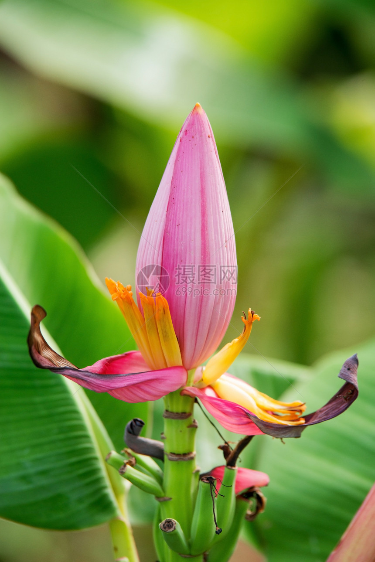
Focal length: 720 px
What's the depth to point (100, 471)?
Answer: 48.9 centimeters
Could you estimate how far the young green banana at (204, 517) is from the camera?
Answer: 36.8 centimeters
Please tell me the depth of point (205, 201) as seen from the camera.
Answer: 34.9 centimeters
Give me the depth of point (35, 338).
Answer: 35.9 centimeters
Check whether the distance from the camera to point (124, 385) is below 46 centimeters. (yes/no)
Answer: Yes
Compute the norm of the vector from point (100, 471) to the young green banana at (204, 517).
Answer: 13.9 centimeters
